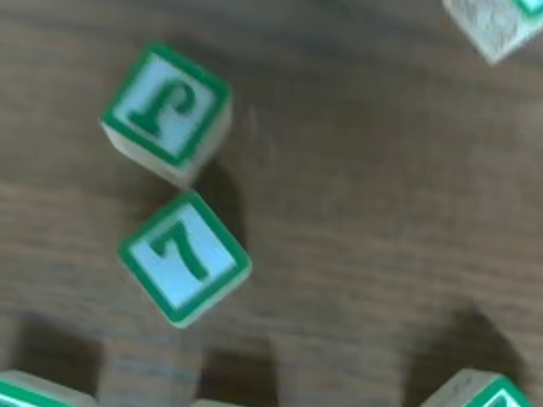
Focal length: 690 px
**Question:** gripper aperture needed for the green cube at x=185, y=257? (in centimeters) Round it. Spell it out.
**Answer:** three centimetres

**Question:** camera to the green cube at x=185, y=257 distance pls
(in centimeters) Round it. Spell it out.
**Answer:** twenty centimetres

